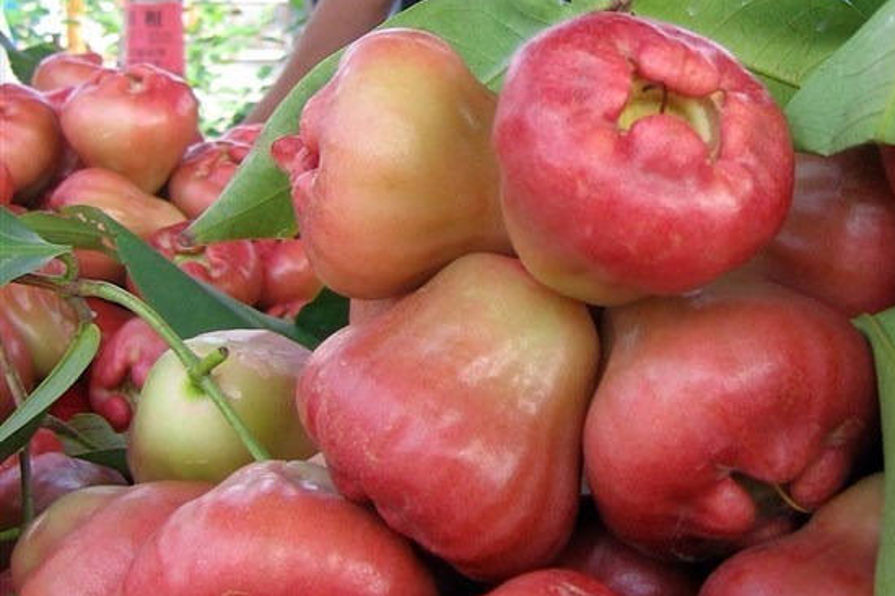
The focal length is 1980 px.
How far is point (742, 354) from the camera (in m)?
0.395
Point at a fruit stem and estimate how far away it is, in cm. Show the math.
Pixel: (170, 339)
Edge pixels: (26, 274), (270, 456)
Span in pixels = sqrt((270 - 26)^2 + (456 - 274)^2) = 304 px
Real span ≈ 7.6 cm
Distance from the camera = focal length * real span / span in pixels = 1980 * 7.6 / 304 = 49.5 cm
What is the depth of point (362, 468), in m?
0.405
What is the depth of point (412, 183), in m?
0.420
